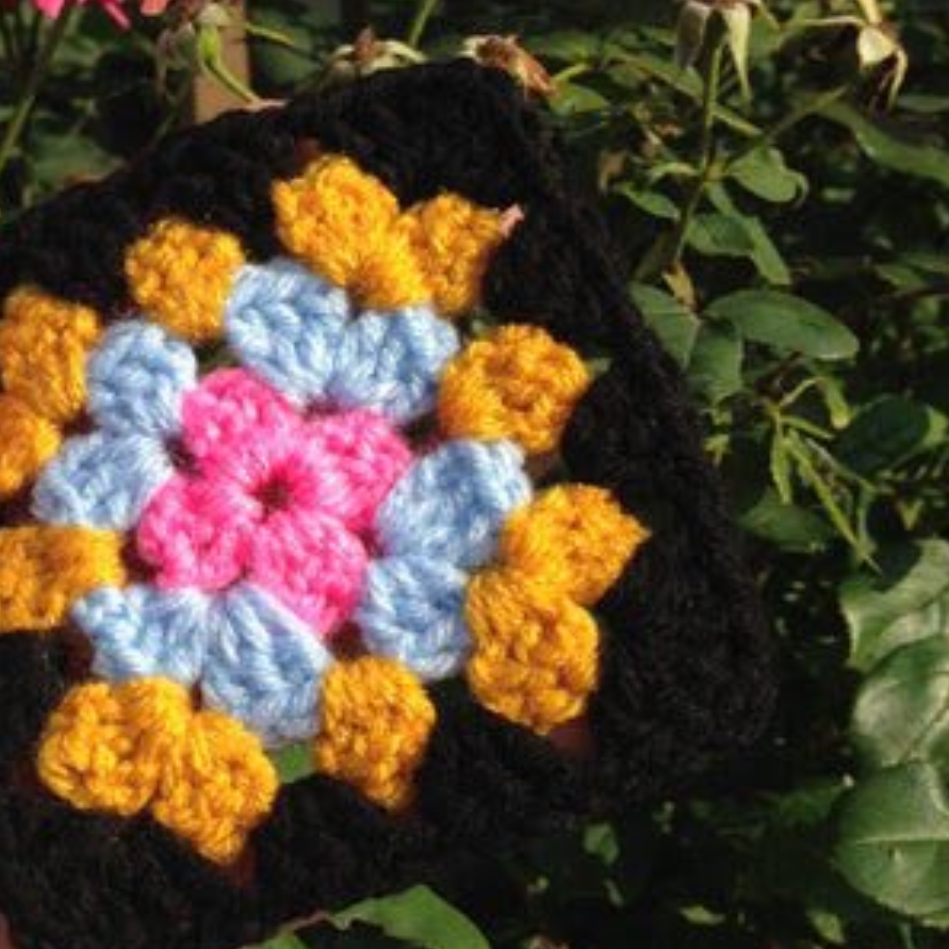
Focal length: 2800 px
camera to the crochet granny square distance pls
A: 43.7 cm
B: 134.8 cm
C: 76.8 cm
A
